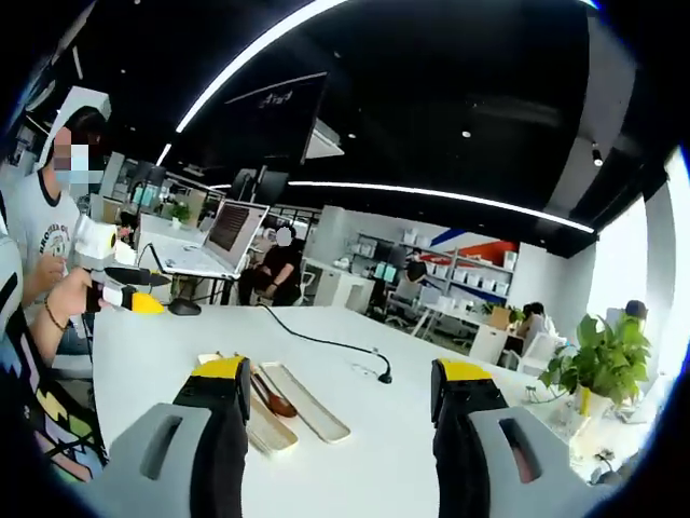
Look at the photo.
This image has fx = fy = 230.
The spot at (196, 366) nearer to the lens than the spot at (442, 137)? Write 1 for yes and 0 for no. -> 1
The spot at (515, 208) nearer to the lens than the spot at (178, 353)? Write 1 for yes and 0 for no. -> 0
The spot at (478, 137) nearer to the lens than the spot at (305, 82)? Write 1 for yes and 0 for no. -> 0
